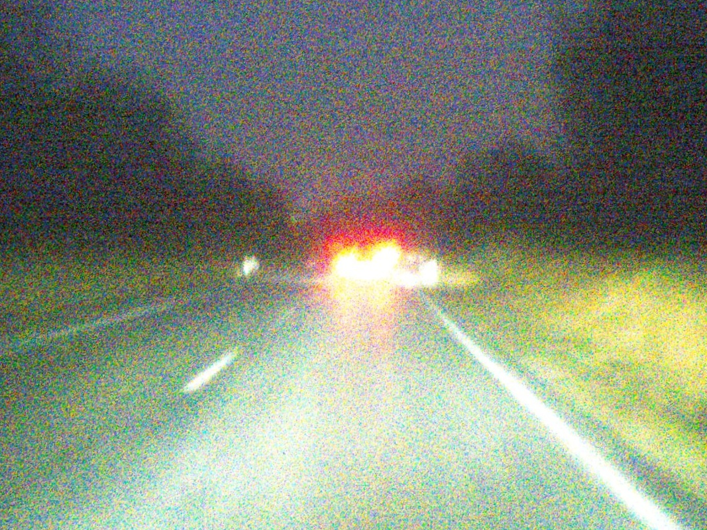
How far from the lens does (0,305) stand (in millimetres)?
27173

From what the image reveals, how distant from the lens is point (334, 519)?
6325 mm

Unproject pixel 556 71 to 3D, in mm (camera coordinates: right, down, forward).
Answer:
(5984, -5441, 31296)

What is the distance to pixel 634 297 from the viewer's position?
23.0 metres

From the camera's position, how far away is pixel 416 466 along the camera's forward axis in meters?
7.57

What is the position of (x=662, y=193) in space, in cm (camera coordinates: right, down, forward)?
(703, -154, 2411)

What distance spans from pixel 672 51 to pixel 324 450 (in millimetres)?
18101

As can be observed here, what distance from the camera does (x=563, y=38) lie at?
30946 millimetres

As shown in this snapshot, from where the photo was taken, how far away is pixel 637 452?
836 cm

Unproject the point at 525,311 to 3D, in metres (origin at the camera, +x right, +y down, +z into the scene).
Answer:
(4.41, 1.14, 27.36)

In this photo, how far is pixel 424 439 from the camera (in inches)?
340

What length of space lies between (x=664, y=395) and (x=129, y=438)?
6377 mm

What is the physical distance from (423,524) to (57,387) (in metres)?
6.73

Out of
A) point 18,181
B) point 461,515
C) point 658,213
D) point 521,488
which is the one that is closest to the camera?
point 461,515

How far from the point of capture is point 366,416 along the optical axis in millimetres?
9752

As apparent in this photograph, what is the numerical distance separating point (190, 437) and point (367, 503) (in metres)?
2.87

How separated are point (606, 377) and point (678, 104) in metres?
11.3

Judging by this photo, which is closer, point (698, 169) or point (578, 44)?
point (698, 169)

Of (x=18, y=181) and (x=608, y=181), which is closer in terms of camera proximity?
(x=608, y=181)

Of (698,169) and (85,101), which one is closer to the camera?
(698,169)

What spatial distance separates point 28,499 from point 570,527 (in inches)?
130

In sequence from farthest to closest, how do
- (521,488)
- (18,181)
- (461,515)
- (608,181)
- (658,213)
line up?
(18,181)
(608,181)
(658,213)
(521,488)
(461,515)

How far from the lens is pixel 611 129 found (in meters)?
29.9
